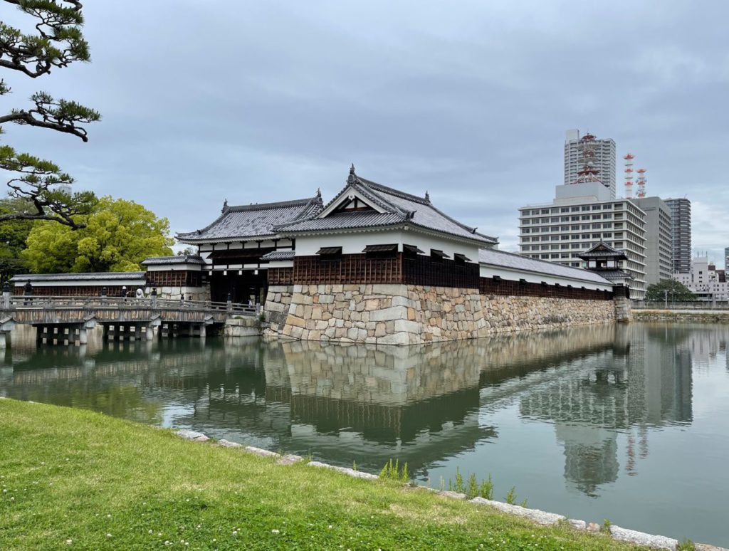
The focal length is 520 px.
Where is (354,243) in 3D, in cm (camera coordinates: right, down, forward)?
(-49, -155, 2484)

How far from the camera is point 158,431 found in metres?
8.00

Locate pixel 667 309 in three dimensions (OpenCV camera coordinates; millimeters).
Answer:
(35085, 3917, 60312)

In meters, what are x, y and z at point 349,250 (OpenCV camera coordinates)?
(-0.70, -1.21, 24.91)

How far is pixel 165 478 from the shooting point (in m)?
5.34

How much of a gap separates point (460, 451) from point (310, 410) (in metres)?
3.68

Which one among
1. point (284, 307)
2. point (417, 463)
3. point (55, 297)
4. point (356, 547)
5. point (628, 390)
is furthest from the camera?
point (284, 307)

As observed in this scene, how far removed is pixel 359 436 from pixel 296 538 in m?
4.87

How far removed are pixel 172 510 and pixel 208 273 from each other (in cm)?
3038

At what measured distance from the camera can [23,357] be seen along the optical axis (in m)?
19.2

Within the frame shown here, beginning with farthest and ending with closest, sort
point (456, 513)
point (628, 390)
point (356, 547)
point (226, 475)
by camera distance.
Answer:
1. point (628, 390)
2. point (226, 475)
3. point (456, 513)
4. point (356, 547)

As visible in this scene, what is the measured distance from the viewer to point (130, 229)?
3866 centimetres

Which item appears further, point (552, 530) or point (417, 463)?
point (417, 463)

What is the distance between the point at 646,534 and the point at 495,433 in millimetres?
4808

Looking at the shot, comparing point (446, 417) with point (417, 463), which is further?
point (446, 417)

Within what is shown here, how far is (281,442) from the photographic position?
8352 millimetres

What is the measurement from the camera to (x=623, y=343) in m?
28.2

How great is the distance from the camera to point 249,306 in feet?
99.5

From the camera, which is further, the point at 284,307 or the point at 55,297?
the point at 284,307

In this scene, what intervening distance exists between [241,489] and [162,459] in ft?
4.90

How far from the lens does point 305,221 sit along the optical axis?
26.9m

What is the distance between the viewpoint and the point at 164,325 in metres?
29.1

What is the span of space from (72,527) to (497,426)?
7.54 metres
